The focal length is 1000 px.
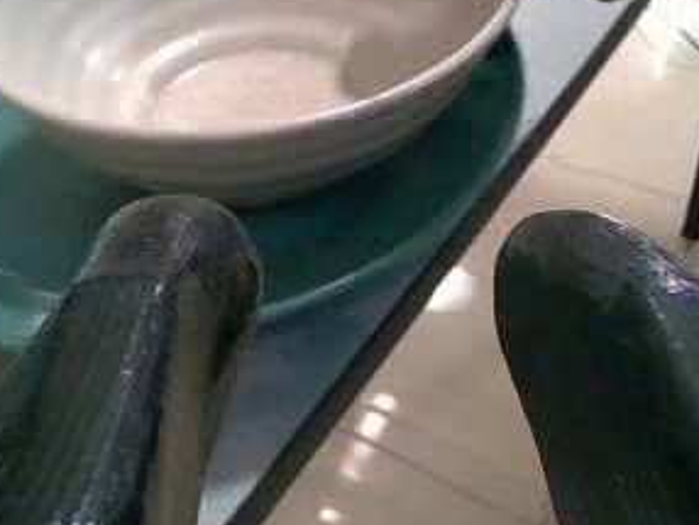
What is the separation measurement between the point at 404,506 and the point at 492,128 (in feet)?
2.400

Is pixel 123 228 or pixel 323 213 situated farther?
pixel 323 213

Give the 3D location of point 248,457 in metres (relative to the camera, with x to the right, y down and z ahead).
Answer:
(-0.023, 0.044, 0.228)

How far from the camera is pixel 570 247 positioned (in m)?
0.091

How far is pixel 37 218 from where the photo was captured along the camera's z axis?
0.937 ft

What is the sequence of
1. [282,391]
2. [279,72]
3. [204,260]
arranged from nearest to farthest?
1. [204,260]
2. [282,391]
3. [279,72]

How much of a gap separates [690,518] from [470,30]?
0.234 m

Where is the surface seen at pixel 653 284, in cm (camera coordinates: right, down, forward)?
(2.4, 0.2, 8.0)

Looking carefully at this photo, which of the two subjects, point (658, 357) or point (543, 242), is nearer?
point (658, 357)

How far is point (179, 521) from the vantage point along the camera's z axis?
0.076m

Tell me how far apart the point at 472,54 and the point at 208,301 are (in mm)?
176

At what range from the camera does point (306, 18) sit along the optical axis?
0.331m

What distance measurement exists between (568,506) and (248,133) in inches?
6.26

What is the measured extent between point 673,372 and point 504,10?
0.202m

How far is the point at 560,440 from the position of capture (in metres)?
0.092

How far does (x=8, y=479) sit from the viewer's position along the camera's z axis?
0.199ft

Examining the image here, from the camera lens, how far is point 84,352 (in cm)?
6.9

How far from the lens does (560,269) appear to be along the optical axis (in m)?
0.090

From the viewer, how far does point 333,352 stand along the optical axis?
9.64 inches

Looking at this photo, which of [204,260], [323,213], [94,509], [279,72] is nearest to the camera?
[94,509]

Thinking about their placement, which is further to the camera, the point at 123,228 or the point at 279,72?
the point at 279,72

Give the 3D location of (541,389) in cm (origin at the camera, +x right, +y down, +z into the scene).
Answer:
(1.8, 1.2, 9.6)

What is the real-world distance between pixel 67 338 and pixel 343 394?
0.175 m
